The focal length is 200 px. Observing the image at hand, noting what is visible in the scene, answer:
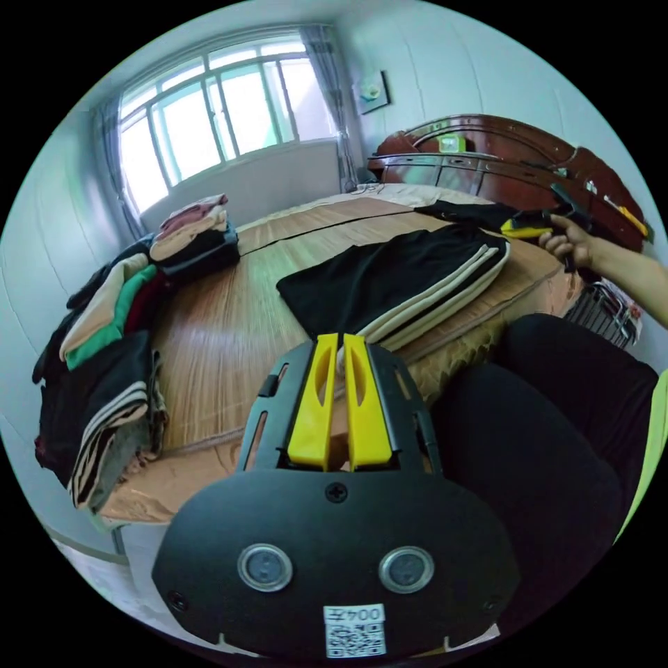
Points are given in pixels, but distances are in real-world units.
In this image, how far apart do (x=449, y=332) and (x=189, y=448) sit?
1.689 feet

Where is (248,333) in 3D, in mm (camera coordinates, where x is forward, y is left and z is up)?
(434, 207, 17)

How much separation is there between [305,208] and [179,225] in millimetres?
1238

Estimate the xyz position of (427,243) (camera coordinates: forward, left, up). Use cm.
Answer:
(57.0, -30.8, 32.5)

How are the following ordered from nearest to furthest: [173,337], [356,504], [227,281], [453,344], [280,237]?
[356,504]
[453,344]
[173,337]
[227,281]
[280,237]

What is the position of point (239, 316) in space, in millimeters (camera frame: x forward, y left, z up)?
(491, 260, 64)

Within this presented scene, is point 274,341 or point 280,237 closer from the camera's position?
point 274,341

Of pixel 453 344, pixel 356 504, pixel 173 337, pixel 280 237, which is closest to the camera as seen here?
pixel 356 504

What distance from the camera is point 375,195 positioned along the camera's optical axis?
154.0 cm

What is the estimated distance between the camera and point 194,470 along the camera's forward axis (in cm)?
24.3

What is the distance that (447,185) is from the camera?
1145 mm

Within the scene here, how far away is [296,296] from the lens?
470 mm

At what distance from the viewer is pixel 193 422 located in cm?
28.6

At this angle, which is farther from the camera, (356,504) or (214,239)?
(214,239)

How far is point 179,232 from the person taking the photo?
1.990ft

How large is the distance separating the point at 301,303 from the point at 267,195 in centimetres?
268.8

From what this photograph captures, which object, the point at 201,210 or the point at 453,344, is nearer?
the point at 453,344

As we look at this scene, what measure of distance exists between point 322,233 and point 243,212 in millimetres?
2168

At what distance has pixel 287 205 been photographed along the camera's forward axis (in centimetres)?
234.0

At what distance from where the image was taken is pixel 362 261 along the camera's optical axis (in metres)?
0.546

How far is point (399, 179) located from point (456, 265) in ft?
6.421

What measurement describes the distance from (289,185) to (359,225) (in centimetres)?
218.8

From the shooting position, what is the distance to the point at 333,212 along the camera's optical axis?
47.31 inches
